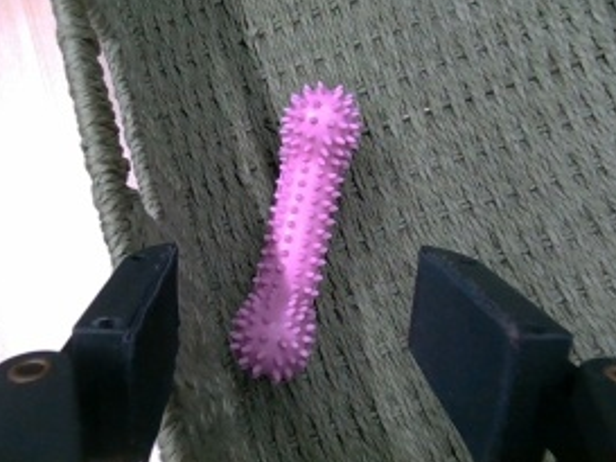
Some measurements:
Let me know the depth of the spot at (508, 224). Answer in inches.
9.4 in.
I need to know which is nearer the camera, the spot at (19, 43) or the toy near (296, 269).
The toy near (296, 269).
which one closer to camera, the spot at (222, 10) or the spot at (416, 339)?
The spot at (416, 339).
What is the depth value of the spot at (450, 50)? Answer in inches.
10.2 in.
How far into the scene is the spot at (220, 156), counting from the camera? Answer in inches.
9.8 in.
